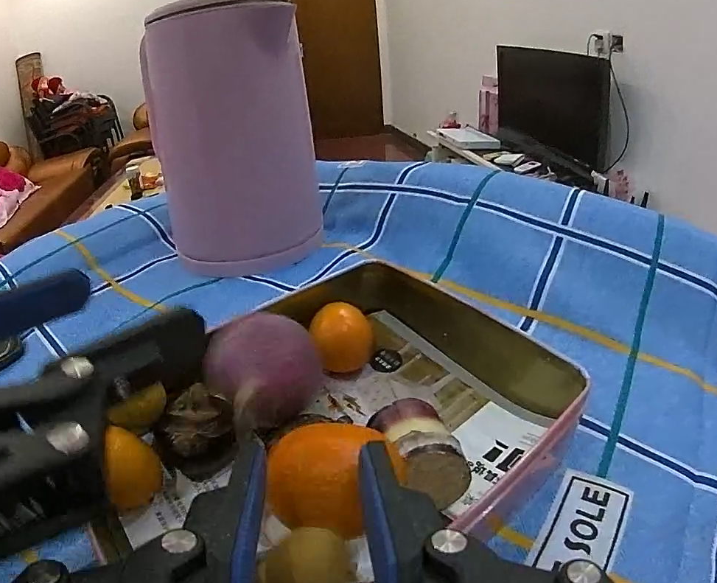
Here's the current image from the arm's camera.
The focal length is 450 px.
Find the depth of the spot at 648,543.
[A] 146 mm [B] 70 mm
[A]

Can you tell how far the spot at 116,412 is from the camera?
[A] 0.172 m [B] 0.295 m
[A]

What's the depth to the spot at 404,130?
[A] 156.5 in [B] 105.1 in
[A]

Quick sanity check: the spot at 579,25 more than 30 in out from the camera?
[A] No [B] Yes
[B]

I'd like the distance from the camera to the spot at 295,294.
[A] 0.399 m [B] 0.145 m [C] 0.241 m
[C]

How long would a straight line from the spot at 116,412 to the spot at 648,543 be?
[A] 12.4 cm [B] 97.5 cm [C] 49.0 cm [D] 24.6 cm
[D]

